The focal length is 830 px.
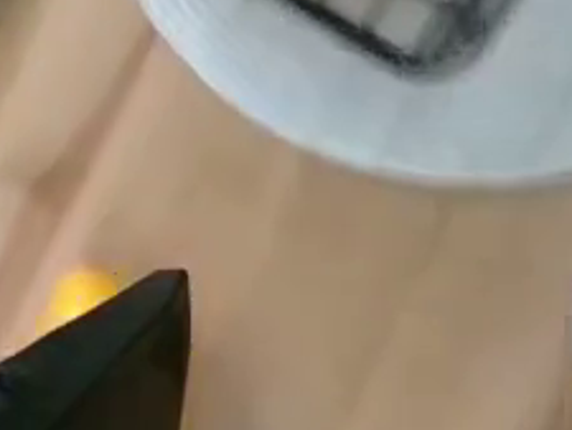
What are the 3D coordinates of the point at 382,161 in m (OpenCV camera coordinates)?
(0.044, -0.024, 0.368)

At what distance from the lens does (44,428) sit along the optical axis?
66 mm

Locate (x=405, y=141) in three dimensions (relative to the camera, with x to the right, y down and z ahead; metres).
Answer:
(0.054, -0.033, 0.367)

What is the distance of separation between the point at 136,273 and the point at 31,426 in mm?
321

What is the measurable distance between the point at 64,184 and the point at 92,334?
31.9 centimetres

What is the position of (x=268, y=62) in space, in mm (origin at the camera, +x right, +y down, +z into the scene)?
(-8, -71, 378)

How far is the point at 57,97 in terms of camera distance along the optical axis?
0.40m

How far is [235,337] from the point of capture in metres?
0.38

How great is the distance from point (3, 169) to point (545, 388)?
26.7 cm

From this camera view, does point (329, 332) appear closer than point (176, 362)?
No

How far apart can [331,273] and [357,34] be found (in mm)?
107

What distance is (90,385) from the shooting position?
0.07 metres

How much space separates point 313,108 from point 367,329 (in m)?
0.10

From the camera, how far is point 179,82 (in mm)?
386

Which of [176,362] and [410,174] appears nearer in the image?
[176,362]

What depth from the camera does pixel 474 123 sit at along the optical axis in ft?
1.19

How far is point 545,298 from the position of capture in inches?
13.99

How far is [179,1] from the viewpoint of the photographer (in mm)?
387

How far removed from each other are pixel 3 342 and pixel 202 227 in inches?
4.22

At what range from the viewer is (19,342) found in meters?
0.39
